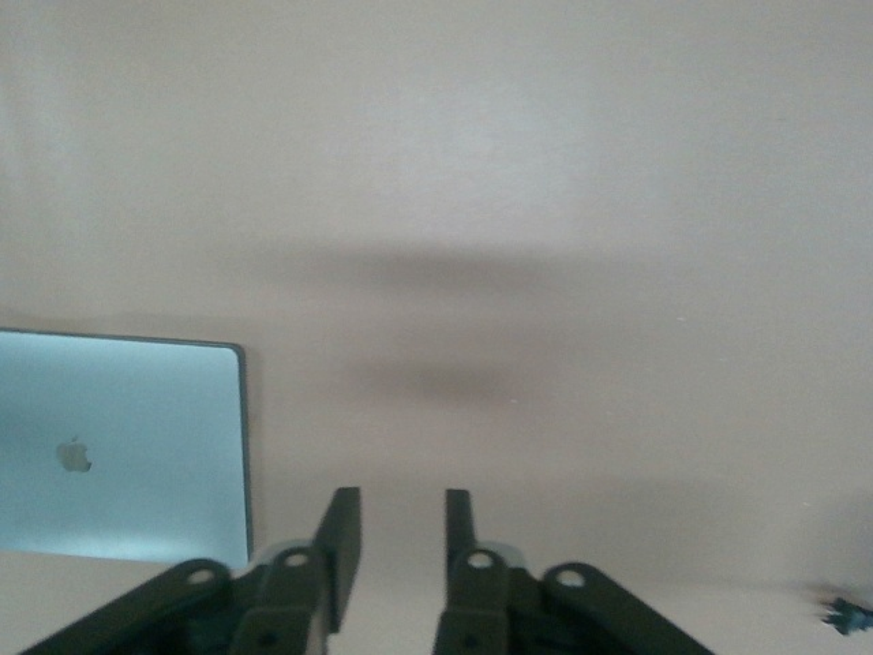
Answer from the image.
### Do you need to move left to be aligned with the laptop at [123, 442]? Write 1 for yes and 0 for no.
1

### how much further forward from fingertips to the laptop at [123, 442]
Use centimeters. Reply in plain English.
Looks like 28.7cm.

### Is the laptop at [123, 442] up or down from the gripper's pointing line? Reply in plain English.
You'd move down.

